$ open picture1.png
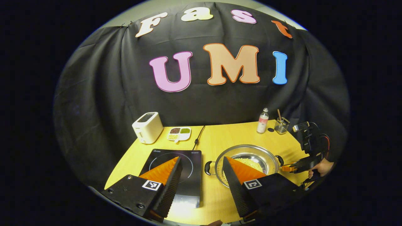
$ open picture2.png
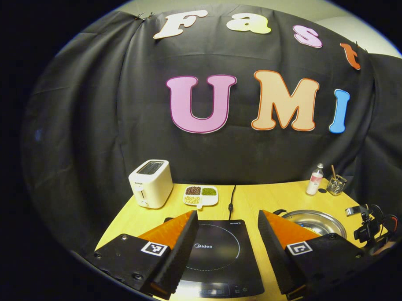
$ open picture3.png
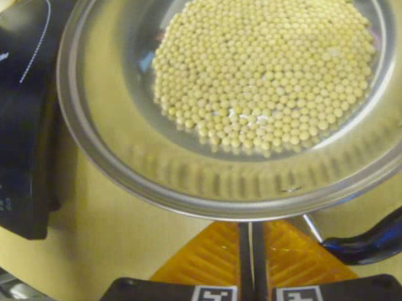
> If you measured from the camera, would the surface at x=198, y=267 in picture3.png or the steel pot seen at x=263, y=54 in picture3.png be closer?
the surface at x=198, y=267 in picture3.png
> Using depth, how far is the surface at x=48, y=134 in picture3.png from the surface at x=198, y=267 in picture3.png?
19.9 centimeters
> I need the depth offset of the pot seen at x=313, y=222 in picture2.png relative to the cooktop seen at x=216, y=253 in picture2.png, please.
4.0 centimeters
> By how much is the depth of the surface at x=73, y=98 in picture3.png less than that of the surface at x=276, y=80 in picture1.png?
34.3 centimeters
